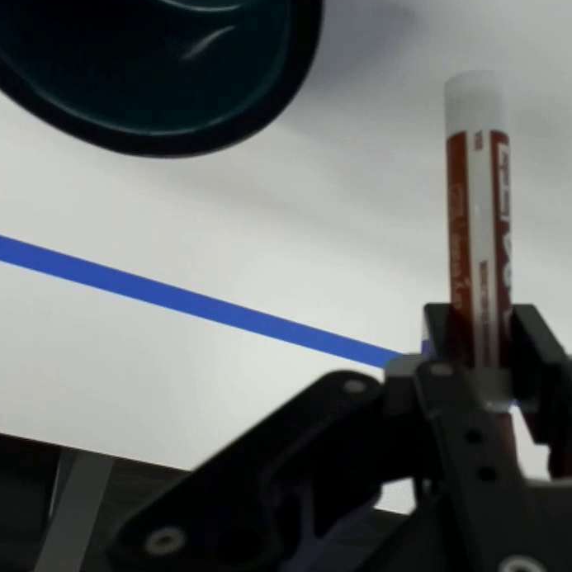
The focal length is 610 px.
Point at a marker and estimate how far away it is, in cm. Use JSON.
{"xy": [478, 218], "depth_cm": 16.5}
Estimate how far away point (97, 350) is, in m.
0.437
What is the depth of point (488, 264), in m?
0.163
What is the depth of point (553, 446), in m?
0.131
